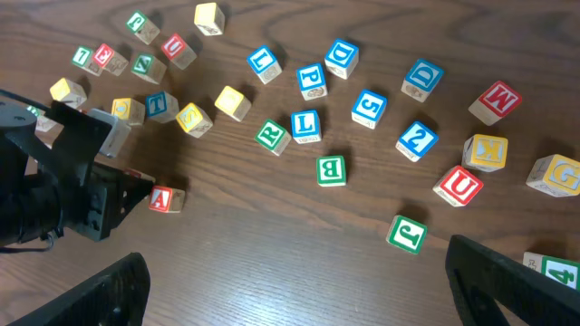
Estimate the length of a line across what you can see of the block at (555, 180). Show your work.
True size ≈ 4.0 cm
Endpoints: (550, 195), (564, 156)
Size in the image = √((564 - 550)² + (195 - 156)²) = 41 px
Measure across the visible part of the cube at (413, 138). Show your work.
True size ≈ 3.0 cm
Endpoints: (405, 131), (427, 151)
Size in the image = √((427 - 405)² + (151 - 131)²) = 30 px
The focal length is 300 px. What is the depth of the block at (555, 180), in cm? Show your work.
Distance from the camera = focal length × true size / size in the image = 300 × 4.0 / 41 = 29.3 cm
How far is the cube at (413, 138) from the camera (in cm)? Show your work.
Distance from the camera = focal length × true size / size in the image = 300 × 3.0 / 30 = 30.0 cm
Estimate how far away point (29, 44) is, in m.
0.52
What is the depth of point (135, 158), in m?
0.42
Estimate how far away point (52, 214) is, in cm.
27.1
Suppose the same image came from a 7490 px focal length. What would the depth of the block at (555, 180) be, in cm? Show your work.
Distance from the camera = focal length × true size / size in the image = 7490 × 4.0 / 41 = 730.7 cm
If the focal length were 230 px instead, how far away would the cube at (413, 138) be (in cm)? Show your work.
Distance from the camera = focal length × true size / size in the image = 230 × 3.0 / 30 = 23.0 cm
